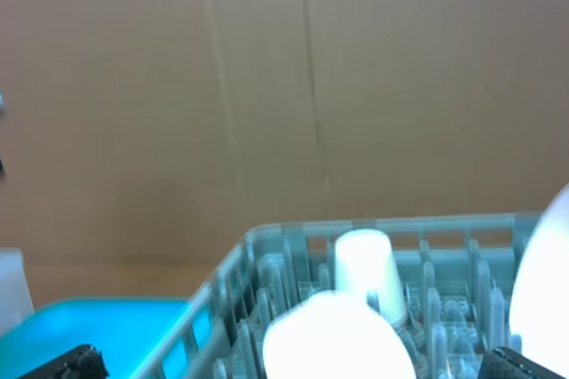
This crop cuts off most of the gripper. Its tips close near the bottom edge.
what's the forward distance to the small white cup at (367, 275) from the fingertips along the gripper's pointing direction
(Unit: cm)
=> Estimated 26.8 cm.
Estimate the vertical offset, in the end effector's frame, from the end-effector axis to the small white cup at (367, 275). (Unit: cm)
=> Go 14.4 cm down.
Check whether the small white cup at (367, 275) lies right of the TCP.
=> yes
